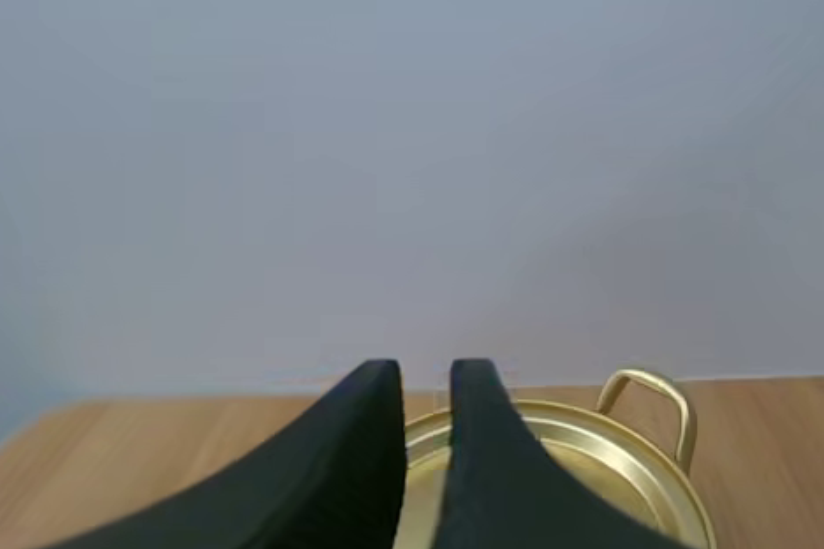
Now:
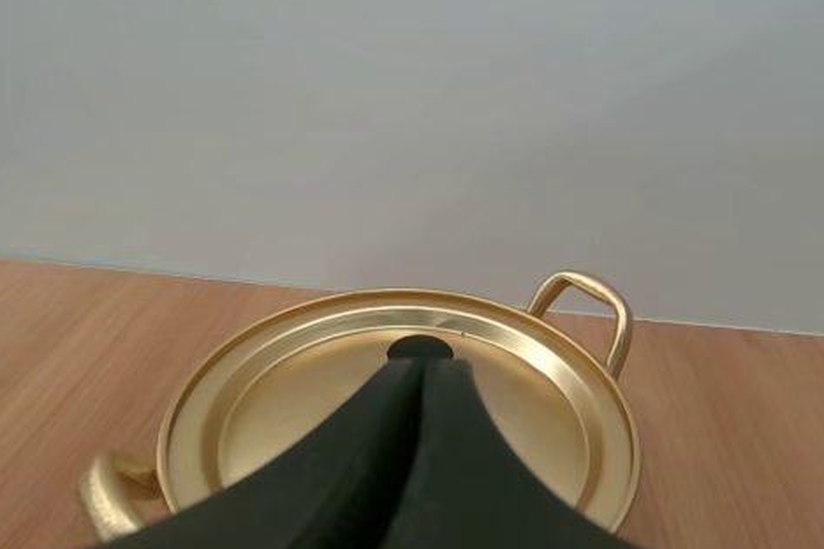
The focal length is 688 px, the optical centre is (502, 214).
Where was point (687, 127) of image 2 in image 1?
[725, 196]
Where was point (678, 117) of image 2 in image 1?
[715, 188]
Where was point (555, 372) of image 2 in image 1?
[627, 469]
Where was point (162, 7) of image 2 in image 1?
[231, 165]
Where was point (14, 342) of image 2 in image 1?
[144, 480]
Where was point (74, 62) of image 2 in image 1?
[163, 222]
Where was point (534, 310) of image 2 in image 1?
[602, 406]
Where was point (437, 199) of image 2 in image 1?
[499, 295]
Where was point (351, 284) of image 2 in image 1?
[430, 381]
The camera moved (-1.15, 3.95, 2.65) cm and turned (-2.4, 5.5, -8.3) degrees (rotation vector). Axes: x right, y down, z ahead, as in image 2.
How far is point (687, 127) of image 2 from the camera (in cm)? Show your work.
In image 1: (725, 196)
Lens distortion: small
With the camera's turn undone = (725, 196) rotated by (2.4, -5.5, 8.3) degrees = (657, 195)
Parallax in y = 195 - 127 = 68 px
Pixels from centre = 195 - 214 = -19 px
Depth = (focal length * move down - pixels from centre * move ahead) / parallax = (688 * 3.95 - (-19) * 2.65) / 68 = (2717.6 - (-50.35)) / 68 = 2767.95 / 68 = 40.7 cm
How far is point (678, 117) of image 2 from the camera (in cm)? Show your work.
In image 1: (715, 188)
Lens distortion: small
With the camera's turn undone = (715, 188) rotated by (2.4, -5.5, 8.3) degrees = (649, 186)
Parallax in y = 186 - 117 = 69 px
Pixels from centre = 186 - 214 = -28 px
Depth = (focal length * move down - pixels from centre * move ahead) / parallax = (688 * 3.95 - (-28) * 2.65) / 69 = (2717.6 - (-74.2)) / 69 = 2791.8 / 69 = 40.5 cm
